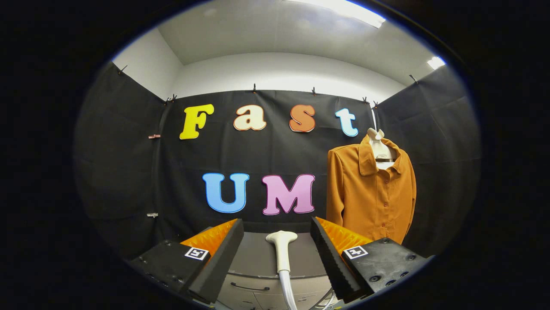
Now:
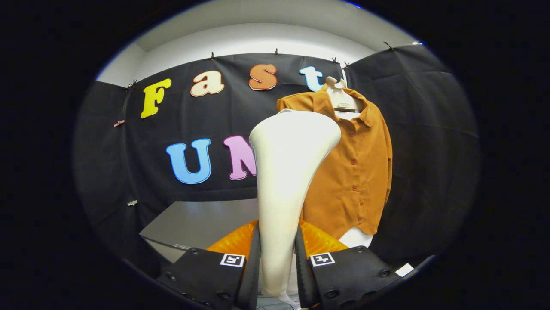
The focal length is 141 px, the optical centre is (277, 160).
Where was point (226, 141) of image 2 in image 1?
[264, 179]
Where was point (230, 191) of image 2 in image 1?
[260, 224]
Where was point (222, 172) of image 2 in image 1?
[256, 207]
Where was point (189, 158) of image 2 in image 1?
[225, 189]
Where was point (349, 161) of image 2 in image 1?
[382, 204]
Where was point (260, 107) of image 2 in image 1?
[298, 149]
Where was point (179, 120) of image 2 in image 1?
[219, 151]
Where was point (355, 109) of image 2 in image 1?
[390, 158]
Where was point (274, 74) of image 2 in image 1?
[312, 116]
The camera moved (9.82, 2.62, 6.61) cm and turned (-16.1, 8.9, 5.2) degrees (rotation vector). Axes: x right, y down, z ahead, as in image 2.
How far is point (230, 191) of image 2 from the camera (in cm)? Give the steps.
In image 1: (260, 224)
Lens distortion: too large to triangulate
Depth: about 89.2 cm
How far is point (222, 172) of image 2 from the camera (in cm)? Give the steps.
In image 1: (256, 207)
Lens distortion: too large to triangulate
Depth: about 86.5 cm
